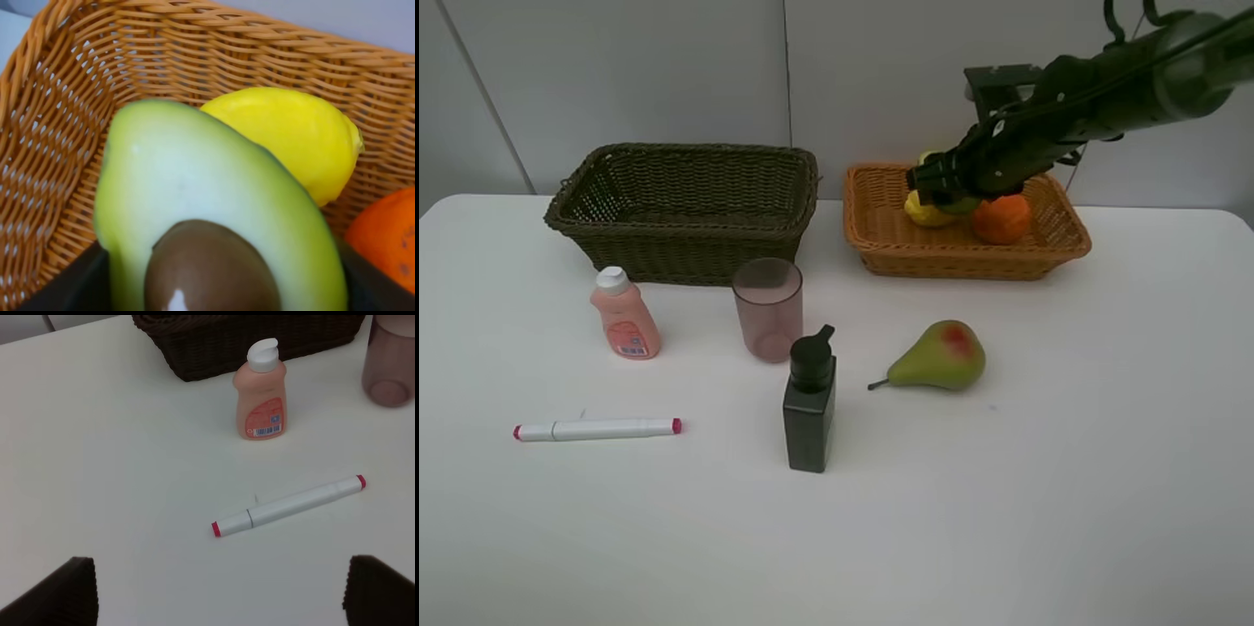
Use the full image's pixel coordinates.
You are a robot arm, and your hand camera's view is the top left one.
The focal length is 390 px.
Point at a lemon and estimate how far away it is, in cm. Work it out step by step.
Position in the image: (292, 139)
Endpoints: (244, 89), (350, 176)
Apparent size = √((350 - 244)² + (176 - 89)²) = 137 px
Actual size ≈ 5.8 cm
Depth = focal length × actual size / apparent size = 390 × 5.8 / 137 = 16.5 cm
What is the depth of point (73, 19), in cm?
19.1
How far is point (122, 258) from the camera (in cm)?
9.4
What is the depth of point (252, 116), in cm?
16.1
